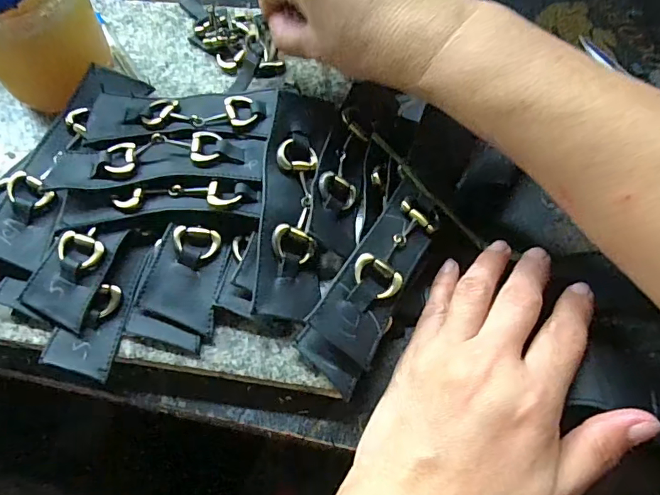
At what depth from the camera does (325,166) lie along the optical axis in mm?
283

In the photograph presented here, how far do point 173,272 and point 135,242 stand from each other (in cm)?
3.1

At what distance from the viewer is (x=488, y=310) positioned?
24.2 centimetres

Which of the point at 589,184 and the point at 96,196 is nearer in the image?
the point at 589,184

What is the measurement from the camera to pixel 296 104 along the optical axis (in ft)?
0.925

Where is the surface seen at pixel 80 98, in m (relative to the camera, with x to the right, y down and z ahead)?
(-0.157, -0.094, 0.296)

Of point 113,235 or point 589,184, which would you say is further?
point 113,235

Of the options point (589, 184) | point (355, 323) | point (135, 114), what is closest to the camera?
point (589, 184)

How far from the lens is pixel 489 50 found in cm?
21.8

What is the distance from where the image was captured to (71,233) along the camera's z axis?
0.259 m

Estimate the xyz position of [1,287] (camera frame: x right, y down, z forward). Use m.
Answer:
(-0.182, 0.022, 0.257)

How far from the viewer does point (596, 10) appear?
0.390 metres

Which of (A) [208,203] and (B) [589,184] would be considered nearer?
(B) [589,184]

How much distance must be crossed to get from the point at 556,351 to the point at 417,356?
2.46 inches

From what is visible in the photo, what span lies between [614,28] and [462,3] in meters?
0.223

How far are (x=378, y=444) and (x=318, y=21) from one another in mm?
210

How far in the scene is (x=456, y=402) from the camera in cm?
22.0

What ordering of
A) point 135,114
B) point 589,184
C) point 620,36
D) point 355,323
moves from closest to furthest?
point 589,184 < point 355,323 < point 135,114 < point 620,36

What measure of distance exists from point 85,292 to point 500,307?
21.5cm

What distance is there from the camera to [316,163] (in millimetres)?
280

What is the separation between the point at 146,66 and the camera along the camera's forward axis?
1.120 feet

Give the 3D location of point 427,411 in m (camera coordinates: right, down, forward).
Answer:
(0.044, 0.075, 0.226)

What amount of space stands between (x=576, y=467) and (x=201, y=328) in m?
0.184
